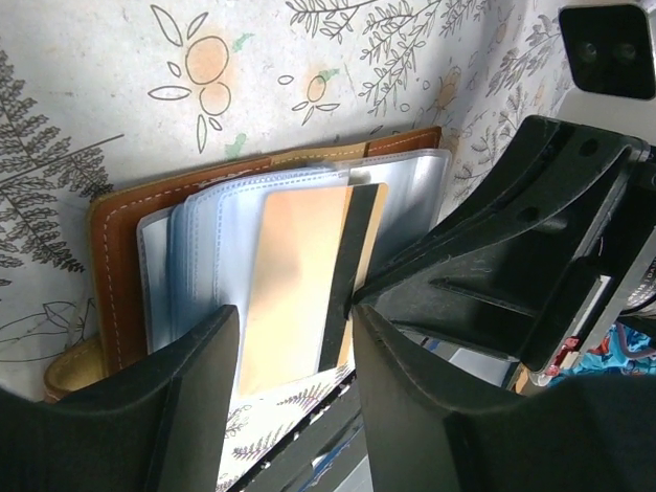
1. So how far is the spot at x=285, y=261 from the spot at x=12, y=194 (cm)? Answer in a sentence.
I get 8.5 cm.
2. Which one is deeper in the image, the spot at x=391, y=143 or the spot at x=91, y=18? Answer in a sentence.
The more distant is the spot at x=391, y=143.
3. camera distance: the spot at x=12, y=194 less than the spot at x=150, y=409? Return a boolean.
False
